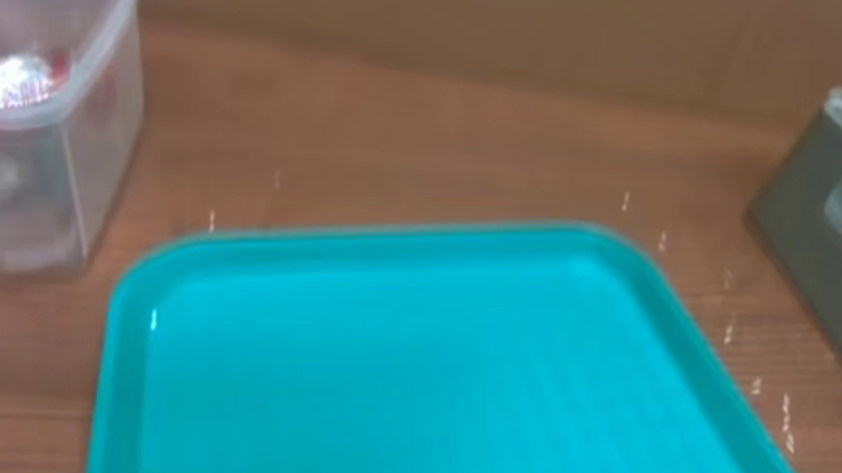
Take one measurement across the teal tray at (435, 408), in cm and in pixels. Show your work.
True size ≈ 30.7 cm
Edge pixels: (93, 431), (763, 431)
Size in the image = 763 - 93 = 670 px
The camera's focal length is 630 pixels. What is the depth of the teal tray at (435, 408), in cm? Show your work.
Depth = focal length * true size / size in the image = 630 * 30.7 / 670 = 28.9 cm
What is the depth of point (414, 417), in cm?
29.9
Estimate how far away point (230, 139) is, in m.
0.42
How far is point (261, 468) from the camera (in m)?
0.27
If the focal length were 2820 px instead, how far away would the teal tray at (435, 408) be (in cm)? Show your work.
Depth = focal length * true size / size in the image = 2820 * 30.7 / 670 = 129.2 cm
